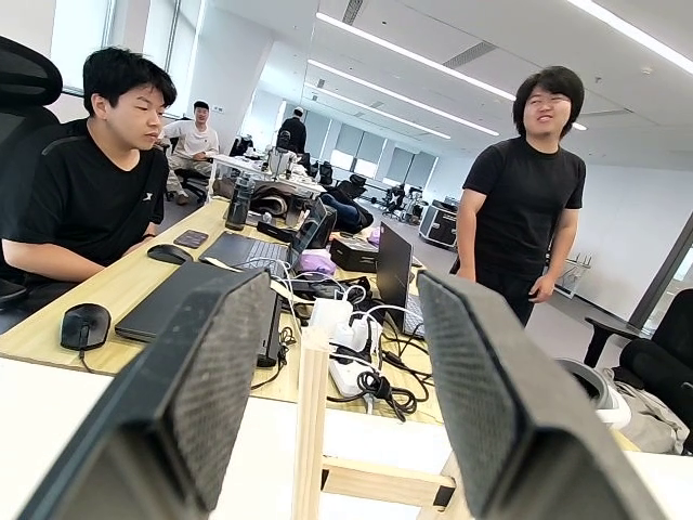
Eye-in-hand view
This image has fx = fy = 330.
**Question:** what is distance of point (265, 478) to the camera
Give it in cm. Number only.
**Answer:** 37.5

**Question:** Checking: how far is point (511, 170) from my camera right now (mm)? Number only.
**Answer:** 1295

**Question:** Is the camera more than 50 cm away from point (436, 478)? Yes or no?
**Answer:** No.

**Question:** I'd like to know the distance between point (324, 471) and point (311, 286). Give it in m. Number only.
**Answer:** 0.683

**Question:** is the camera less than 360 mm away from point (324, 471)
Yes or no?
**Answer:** Yes.

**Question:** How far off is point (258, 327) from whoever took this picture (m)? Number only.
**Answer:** 0.092

